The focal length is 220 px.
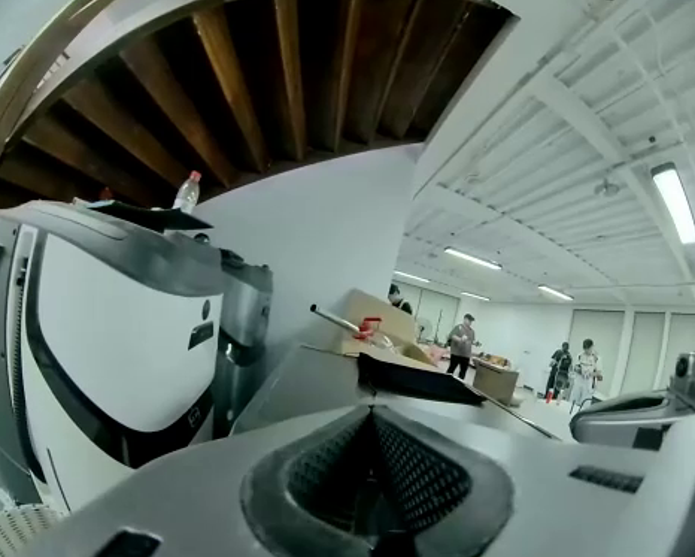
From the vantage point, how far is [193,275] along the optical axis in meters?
0.462

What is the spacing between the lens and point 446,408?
1.373ft

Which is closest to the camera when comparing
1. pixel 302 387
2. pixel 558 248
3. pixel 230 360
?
pixel 302 387

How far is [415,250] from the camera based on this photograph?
419.2 cm

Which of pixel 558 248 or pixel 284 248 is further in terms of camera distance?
pixel 558 248

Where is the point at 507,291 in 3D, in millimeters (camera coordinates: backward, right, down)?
(-4431, 3667, 265)

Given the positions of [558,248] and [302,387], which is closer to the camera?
[302,387]

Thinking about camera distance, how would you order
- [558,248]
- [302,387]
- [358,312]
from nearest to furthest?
[302,387] < [358,312] < [558,248]

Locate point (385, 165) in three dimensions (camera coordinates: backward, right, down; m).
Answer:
(-1.686, 0.289, -0.907)

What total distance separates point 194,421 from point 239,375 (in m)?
0.520

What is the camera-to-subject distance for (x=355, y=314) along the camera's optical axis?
5.108ft

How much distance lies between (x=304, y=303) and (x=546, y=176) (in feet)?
7.973

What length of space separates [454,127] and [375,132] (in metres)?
0.611

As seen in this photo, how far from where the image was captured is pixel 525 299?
4.445 meters

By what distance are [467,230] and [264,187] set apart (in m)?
2.827

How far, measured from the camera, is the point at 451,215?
2.849m

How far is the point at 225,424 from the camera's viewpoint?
89.2 centimetres

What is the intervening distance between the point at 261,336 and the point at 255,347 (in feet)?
0.258

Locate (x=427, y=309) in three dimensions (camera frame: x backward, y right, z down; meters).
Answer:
(-4.604, 1.710, 0.666)

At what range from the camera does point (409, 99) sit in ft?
4.045

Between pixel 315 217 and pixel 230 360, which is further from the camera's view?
pixel 315 217

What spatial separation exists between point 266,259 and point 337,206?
639mm

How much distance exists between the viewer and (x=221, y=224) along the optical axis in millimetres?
1523
